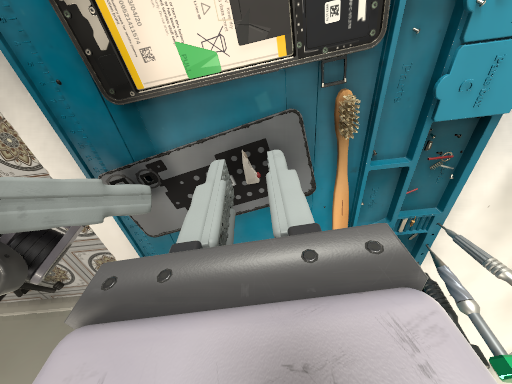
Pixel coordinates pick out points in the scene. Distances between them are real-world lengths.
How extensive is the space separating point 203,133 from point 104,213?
81 millimetres

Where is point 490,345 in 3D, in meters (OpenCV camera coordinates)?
(0.163, 0.107, 0.149)

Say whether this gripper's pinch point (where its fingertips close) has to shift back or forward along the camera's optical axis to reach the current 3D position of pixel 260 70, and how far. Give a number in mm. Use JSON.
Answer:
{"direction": "back", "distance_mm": 31}

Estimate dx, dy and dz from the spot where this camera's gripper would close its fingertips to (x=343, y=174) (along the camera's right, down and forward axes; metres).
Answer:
(0.073, 0.000, 0.013)

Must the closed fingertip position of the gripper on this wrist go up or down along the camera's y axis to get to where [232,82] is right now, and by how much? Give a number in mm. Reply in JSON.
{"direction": "up", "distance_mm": 53}

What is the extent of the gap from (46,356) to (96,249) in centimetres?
72.0

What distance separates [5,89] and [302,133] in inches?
7.48

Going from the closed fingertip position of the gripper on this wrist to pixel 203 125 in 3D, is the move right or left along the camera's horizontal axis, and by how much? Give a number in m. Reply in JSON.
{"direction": "left", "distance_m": 0.031}

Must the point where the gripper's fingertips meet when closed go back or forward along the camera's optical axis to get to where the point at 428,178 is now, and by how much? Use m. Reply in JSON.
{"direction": "forward", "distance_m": 0.023}

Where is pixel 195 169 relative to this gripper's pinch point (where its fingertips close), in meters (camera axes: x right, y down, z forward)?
(-0.042, -0.003, 0.010)

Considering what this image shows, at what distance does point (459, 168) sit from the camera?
0.551 ft

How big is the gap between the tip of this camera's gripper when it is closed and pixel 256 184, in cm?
2.2

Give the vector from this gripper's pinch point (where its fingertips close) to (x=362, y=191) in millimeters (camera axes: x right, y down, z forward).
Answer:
(91, 14, 20)

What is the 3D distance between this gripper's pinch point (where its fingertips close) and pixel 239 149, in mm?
18

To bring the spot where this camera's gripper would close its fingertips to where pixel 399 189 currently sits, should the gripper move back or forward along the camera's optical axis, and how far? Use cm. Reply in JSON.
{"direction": "forward", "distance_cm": 2.4}

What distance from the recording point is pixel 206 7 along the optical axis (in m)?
0.105

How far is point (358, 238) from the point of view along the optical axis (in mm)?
62

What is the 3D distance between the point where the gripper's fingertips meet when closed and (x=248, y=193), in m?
0.029

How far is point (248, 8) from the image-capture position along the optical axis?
0.346 ft

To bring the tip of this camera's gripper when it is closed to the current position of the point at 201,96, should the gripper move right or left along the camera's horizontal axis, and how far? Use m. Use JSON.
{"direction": "left", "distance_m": 0.030}
